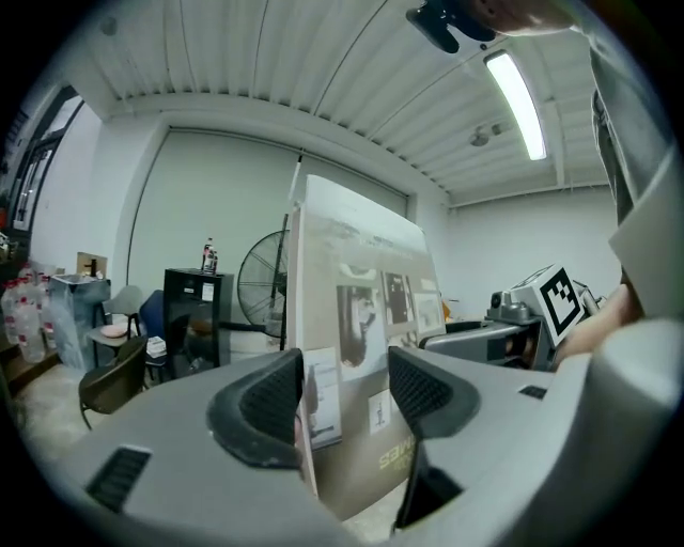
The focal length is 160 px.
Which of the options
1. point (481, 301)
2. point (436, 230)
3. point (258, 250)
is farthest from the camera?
point (436, 230)

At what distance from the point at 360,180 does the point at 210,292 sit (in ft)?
6.772

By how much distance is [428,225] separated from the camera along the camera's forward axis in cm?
226.4

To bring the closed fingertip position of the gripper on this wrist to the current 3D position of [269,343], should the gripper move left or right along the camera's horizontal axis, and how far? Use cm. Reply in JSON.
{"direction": "left", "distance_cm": 69.1}

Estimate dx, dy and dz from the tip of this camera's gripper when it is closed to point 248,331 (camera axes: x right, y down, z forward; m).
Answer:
(-1.016, 0.606, 1.427)

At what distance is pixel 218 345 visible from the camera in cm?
81.4

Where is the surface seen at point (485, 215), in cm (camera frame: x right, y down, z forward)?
(224.4, -87.0, 194.8)

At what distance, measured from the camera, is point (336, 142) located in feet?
5.160

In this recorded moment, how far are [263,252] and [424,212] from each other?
2.294 metres

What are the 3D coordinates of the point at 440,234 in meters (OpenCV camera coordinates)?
(1.648, -0.607, 2.410)

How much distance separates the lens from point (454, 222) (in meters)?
2.415

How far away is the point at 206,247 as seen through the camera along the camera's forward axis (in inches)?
35.48

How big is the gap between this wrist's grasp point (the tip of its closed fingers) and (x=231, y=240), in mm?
1752

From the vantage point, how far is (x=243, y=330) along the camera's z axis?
1504 mm

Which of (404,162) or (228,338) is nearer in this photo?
(228,338)

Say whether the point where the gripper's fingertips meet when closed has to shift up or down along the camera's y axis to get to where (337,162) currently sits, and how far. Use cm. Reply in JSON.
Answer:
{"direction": "up", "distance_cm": 140.7}

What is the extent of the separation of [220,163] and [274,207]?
0.789m

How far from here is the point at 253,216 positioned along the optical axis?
1496 mm

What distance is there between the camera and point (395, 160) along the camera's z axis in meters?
1.876

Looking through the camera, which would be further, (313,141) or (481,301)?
(481,301)

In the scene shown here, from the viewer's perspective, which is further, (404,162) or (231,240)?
(404,162)

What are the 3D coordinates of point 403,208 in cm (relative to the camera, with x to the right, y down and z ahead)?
(94.6, -95.8, 230.5)

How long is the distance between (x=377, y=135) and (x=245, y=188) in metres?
1.653

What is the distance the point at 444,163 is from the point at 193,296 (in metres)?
2.955

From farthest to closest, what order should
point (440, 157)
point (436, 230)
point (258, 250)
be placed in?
1. point (436, 230)
2. point (440, 157)
3. point (258, 250)

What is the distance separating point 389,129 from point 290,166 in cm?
122.8

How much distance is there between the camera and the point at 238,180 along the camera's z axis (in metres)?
1.390
